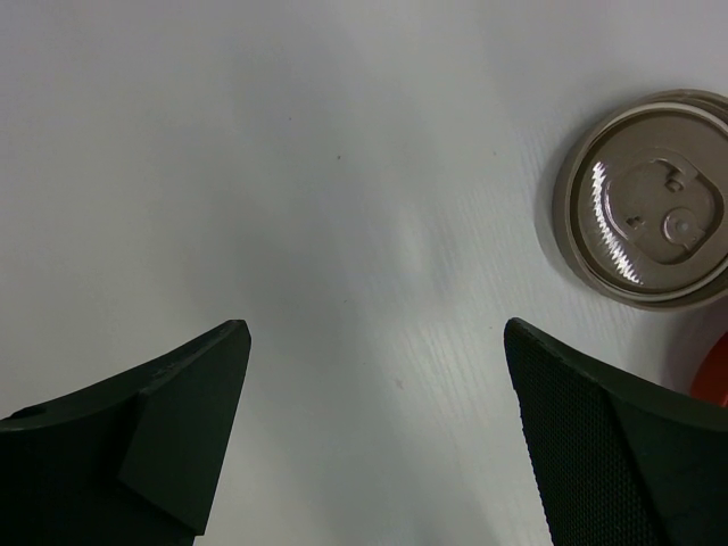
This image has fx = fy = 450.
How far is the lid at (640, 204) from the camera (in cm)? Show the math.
Physical size ≈ 11.1 cm
Opposite edges: (640, 100), (640, 306)
Size in pixels = 306 - 100 = 206 px
Depth = focal length · physical size / size in pixels = 450 · 11.1 / 206 = 24.2 cm
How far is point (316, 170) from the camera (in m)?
0.244
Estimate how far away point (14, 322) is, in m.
0.256
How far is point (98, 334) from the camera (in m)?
0.257
